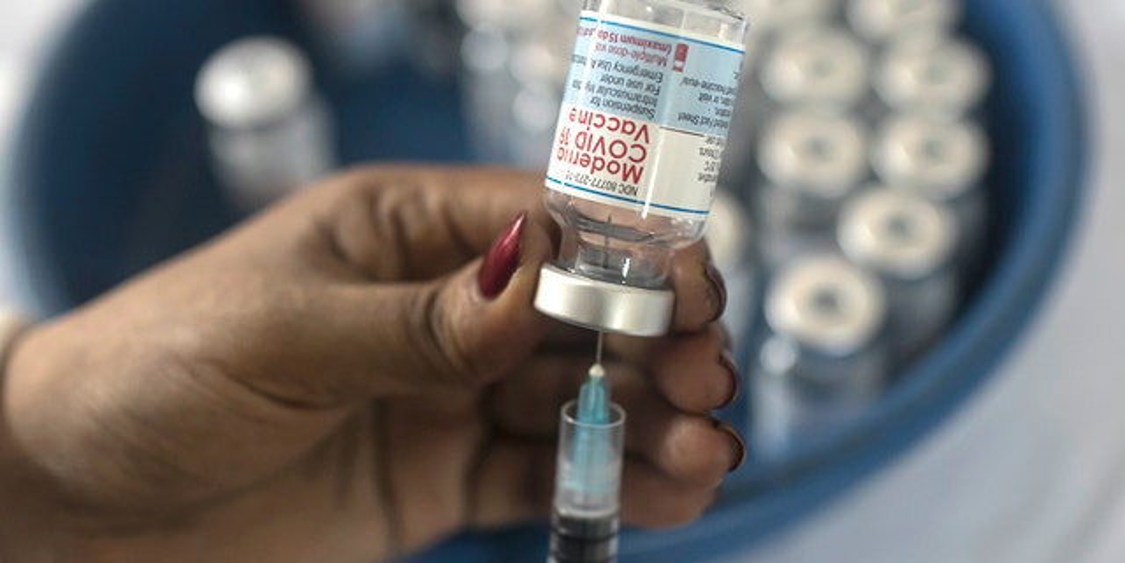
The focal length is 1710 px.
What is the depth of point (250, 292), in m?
0.274
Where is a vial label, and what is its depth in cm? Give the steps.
Position in the image: (644, 116)
Endpoints: (623, 206), (667, 27)
Apparent size = √((667 - 623)² + (206 - 27)²) = 184 px
True size ≈ 2.5 cm
Distance from the camera = focal length × true size / apparent size = 1710 × 2.5 / 184 = 23.2 cm
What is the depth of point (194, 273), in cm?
28.6
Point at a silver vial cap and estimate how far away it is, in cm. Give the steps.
Position in the image: (603, 303)
Endpoints: (537, 291), (670, 317)
Apparent size = √((670 - 537)² + (317 - 291)²) = 136 px
True size ≈ 1.9 cm
Distance from the camera = focal length × true size / apparent size = 1710 × 1.9 / 136 = 23.9 cm
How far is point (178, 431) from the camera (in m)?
0.278
